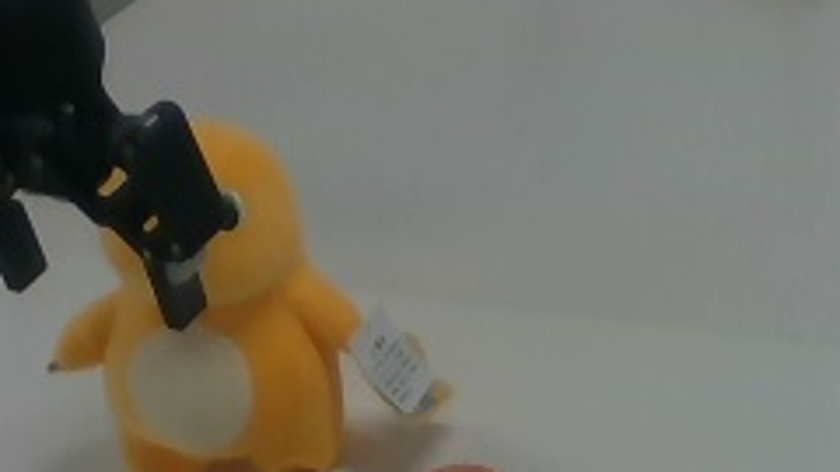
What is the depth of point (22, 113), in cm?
82.1
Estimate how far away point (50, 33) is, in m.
0.81
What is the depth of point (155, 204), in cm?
84.0
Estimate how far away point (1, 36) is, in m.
0.80
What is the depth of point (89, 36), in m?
0.83
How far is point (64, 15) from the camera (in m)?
0.82
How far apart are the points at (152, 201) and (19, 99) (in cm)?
6.4
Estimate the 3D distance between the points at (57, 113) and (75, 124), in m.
0.008
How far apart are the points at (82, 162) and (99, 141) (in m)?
0.01
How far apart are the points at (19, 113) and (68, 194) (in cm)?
4.7
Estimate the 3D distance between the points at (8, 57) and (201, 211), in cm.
10.0
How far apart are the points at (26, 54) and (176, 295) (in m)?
0.12
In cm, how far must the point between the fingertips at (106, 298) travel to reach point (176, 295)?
5.4
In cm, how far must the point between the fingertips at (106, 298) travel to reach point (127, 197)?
7.6
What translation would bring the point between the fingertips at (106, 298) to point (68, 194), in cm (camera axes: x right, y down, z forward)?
-0.4, -3.9, -6.6
